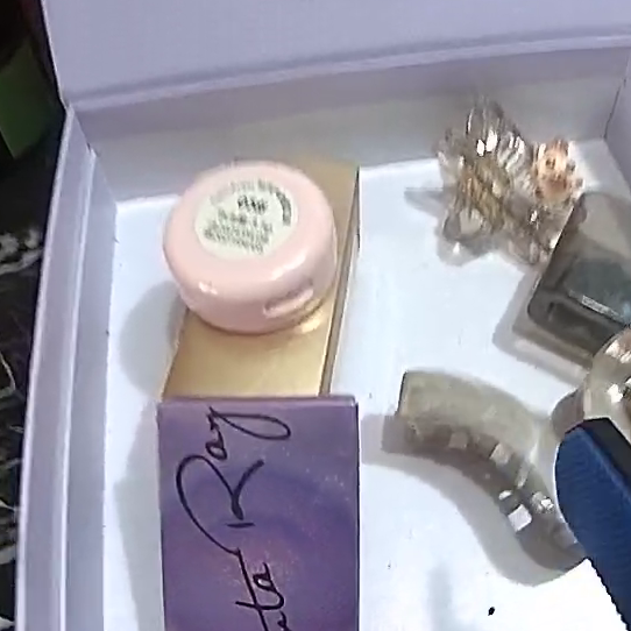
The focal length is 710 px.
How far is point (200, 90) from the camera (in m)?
0.25
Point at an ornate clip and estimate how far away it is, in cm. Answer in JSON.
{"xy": [503, 175], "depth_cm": 24.4}
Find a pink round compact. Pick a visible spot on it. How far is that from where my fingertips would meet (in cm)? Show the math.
Where the fingertips would meet: at (252, 397), depth ~ 13.1 cm
Pink round compact: at (245, 257), depth ~ 19.4 cm
Ahead = object depth - fingertip depth = 19.4 - 13.1 = 6.3 cm
Right of the fingertips ~ -0.2 cm
Down from the fingertips ~ -2.2 cm
Total distance = sqrt(ahead**2 + right**2 + down**2) = sqrt(6.3**2 + (-0.2)**2 + (-2.2)**2) = 6.7 cm
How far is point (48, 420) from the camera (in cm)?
18.6
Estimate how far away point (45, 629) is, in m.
0.15
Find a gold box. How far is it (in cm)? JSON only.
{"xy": [257, 355], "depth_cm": 19.9}
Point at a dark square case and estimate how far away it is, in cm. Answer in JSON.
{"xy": [601, 285], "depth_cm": 20.7}
